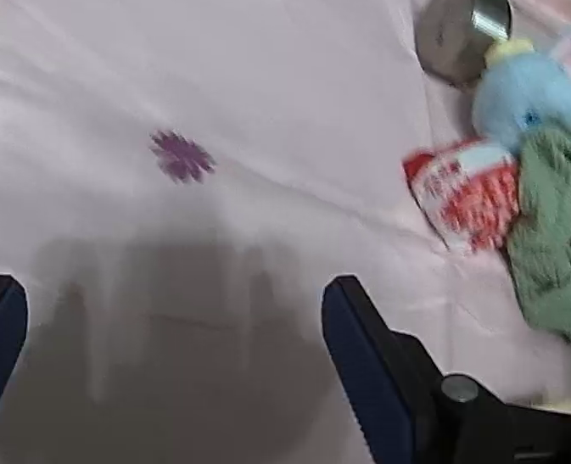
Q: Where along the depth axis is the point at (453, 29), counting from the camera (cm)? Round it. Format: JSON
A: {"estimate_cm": 28}
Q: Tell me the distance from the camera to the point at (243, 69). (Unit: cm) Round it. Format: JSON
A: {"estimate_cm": 23}
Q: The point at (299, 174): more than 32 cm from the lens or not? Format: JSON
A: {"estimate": false}
